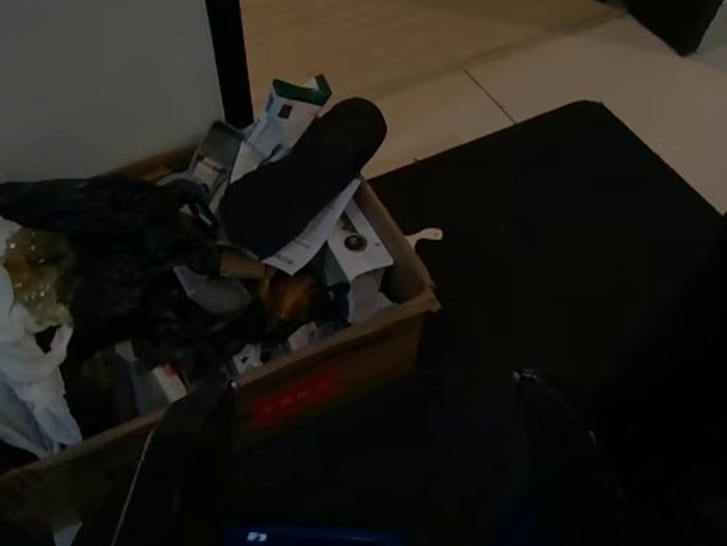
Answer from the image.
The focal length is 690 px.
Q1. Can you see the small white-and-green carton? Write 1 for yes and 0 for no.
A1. 1

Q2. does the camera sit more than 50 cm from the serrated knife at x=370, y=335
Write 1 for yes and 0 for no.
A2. The camera can't see the serrated knife from here.

